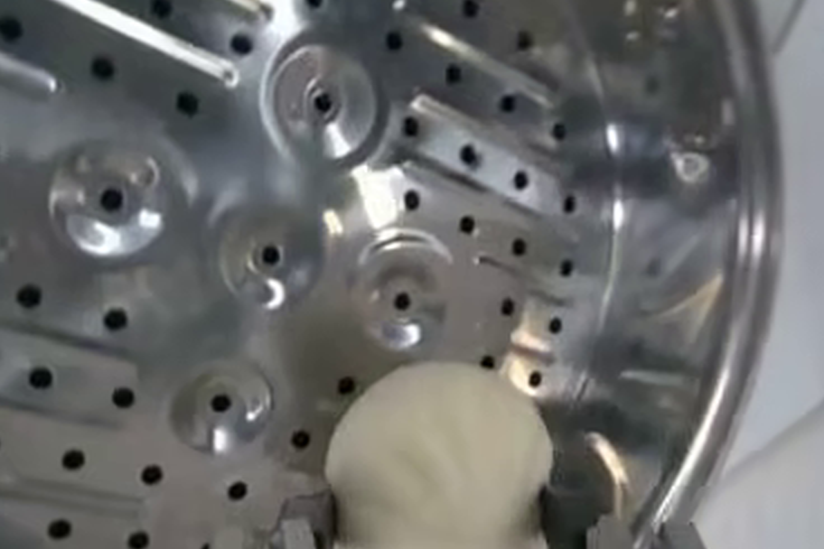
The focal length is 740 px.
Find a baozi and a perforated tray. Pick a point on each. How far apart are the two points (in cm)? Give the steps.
Baozi: pixel (433, 458), depth: about 23.2 cm
Perforated tray: pixel (115, 249), depth: about 22.0 cm
Gap across the image: about 11.5 cm
Depth gap = 23.2 - 22.0 = 1.2 cm
Distance = sqrt(gap across the image^2 + depth gap^2) = sqrt(11.5^2 + 1.2^2) = 11.6 cm
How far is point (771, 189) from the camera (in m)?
0.232
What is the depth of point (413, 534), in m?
0.227
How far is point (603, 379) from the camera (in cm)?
29.1
